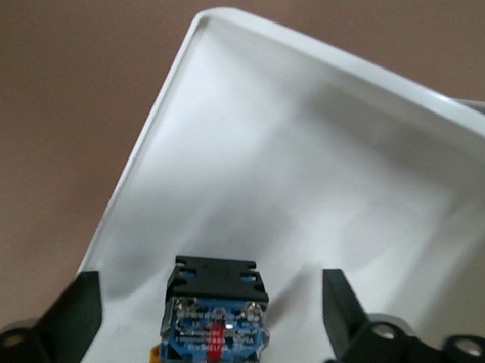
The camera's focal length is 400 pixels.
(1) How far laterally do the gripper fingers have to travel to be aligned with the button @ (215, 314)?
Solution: right 0.2 cm
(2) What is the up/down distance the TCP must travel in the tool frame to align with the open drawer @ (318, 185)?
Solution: up 3.9 cm
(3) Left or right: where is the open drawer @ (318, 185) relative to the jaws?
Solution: right
